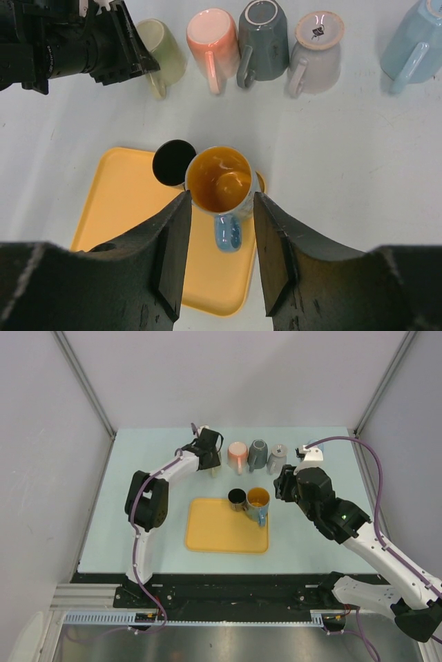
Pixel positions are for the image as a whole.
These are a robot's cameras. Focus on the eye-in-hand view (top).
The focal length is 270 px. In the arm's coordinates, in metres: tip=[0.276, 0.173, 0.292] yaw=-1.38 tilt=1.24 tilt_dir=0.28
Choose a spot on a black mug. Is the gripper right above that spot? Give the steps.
Black mug: pixel (172, 162)
Where the gripper would land: (270, 238)
Offset right in the image: about -0.131 m
Offset up in the image: about 0.108 m
Image right, in the arm's axes = (cos(yaw), sin(yaw)) = (cos(-1.38), sin(-1.38)) = (0.190, -0.982)
Image up, in the arm's axes = (-sin(yaw), cos(yaw)) = (0.982, 0.190)
Move = offset right * image right + offset up * image up = -0.131 * (0.190, -0.982) + 0.108 * (0.982, 0.190) = (0.081, 0.149) m
Goal = tip + move = (0.276, 0.173) + (0.081, 0.149) = (0.357, 0.322) m
Distance to move = sqrt(0.081^2 + 0.149^2) = 0.170 m
Lined up (within 0.02 m)? 0.170 >= 0.02, so no
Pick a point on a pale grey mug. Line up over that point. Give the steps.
Pale grey mug: pixel (317, 44)
Where the gripper would land: (270, 238)
Offset right in the image: about 0.091 m
Offset up in the image: about 0.252 m
Image right, in the arm's axes = (cos(yaw), sin(yaw)) = (cos(-1.38), sin(-1.38)) = (0.190, -0.982)
Image up, in the arm's axes = (-sin(yaw), cos(yaw)) = (0.982, 0.190)
Move = offset right * image right + offset up * image up = 0.091 * (0.190, -0.982) + 0.252 * (0.982, 0.190) = (0.265, -0.041) m
Goal = tip + move = (0.276, 0.173) + (0.265, -0.041) = (0.541, 0.132) m
Distance to move = sqrt(0.265^2 + (-0.041)^2) = 0.268 m
Lined up to begin with (within 0.02 m)? 0.268 >= 0.02, so no
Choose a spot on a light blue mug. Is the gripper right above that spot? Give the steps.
Light blue mug: pixel (417, 38)
Where the gripper would land: (270, 238)
Offset right in the image: about 0.215 m
Offset up in the image: about 0.243 m
Image right, in the arm's axes = (cos(yaw), sin(yaw)) = (cos(-1.38), sin(-1.38)) = (0.190, -0.982)
Image up, in the arm's axes = (-sin(yaw), cos(yaw)) = (0.982, 0.190)
Move = offset right * image right + offset up * image up = 0.215 * (0.190, -0.982) + 0.243 * (0.982, 0.190) = (0.279, -0.165) m
Goal = tip + move = (0.276, 0.173) + (0.279, -0.165) = (0.555, 0.008) m
Distance to move = sqrt(0.279^2 + (-0.165)^2) = 0.324 m
Lined up (within 0.02 m)? 0.324 >= 0.02, so no
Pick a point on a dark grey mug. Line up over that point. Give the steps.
Dark grey mug: pixel (265, 31)
Where the gripper would land: (270, 238)
Offset right in the image: about 0.021 m
Offset up in the image: about 0.276 m
Image right, in the arm's axes = (cos(yaw), sin(yaw)) = (cos(-1.38), sin(-1.38)) = (0.190, -0.982)
Image up, in the arm's axes = (-sin(yaw), cos(yaw)) = (0.982, 0.190)
Move = offset right * image right + offset up * image up = 0.021 * (0.190, -0.982) + 0.276 * (0.982, 0.190) = (0.275, 0.032) m
Goal = tip + move = (0.276, 0.173) + (0.275, 0.032) = (0.551, 0.205) m
Distance to move = sqrt(0.275^2 + 0.032^2) = 0.277 m
Lined up to begin with (within 0.02 m)? 0.277 >= 0.02, so no
